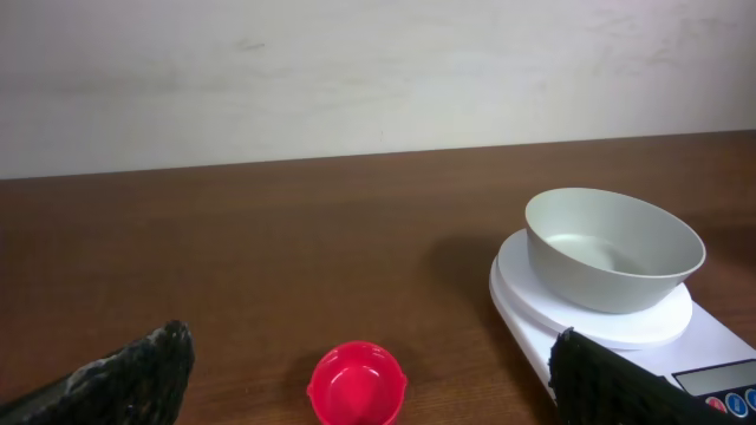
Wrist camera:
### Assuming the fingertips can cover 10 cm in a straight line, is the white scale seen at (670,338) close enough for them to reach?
No.

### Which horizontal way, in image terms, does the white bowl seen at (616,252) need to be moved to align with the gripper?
Left.

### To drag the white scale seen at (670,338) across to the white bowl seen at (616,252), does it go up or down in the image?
Up.

